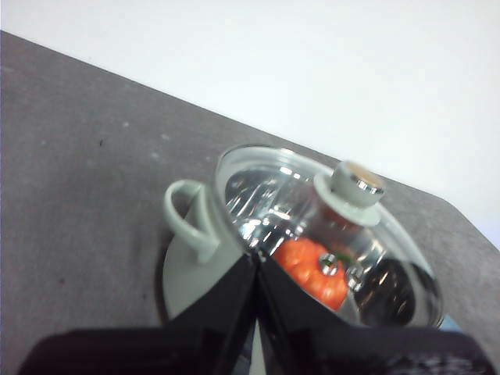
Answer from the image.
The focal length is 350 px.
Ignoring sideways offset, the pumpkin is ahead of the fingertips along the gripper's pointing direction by 172 mm.
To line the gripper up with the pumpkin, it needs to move 39 mm to the right.
